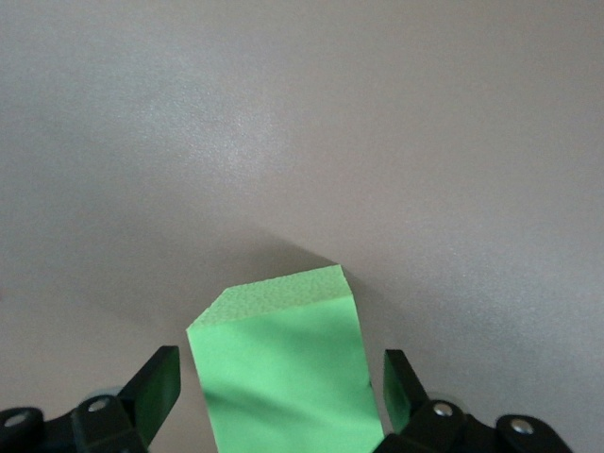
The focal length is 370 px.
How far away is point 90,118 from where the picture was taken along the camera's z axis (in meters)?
0.184

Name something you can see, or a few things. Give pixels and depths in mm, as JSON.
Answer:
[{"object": "green block", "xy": [283, 373], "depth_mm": 128}]

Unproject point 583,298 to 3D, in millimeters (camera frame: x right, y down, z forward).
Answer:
(142, 35, 185)

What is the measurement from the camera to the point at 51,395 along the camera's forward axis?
19.3 cm

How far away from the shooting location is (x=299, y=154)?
0.183 m

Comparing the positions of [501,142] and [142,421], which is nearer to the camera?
[142,421]

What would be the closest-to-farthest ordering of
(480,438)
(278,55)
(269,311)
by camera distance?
(480,438)
(269,311)
(278,55)

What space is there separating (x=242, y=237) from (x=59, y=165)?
10.0cm

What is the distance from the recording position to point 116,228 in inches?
7.36

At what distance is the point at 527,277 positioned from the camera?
18.5 centimetres

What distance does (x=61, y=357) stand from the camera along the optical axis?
0.192m

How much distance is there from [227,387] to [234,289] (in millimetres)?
59

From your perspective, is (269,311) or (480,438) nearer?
(480,438)

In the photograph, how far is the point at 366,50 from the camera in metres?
0.179

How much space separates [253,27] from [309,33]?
0.090ft

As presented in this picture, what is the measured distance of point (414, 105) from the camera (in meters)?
0.180

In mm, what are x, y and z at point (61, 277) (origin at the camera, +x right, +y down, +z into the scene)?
(-127, 25, 189)

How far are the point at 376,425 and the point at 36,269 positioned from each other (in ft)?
0.599
